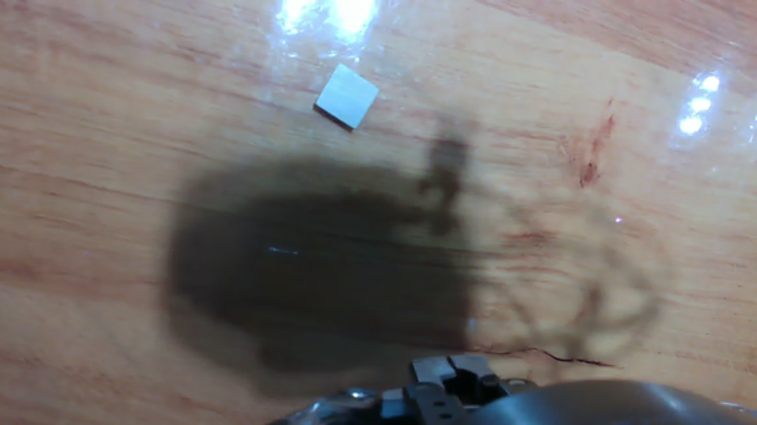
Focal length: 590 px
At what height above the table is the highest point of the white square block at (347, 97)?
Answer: 1.1 in
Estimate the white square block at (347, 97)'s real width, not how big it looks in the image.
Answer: 1.1 in
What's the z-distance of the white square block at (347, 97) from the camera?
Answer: 14.4 in
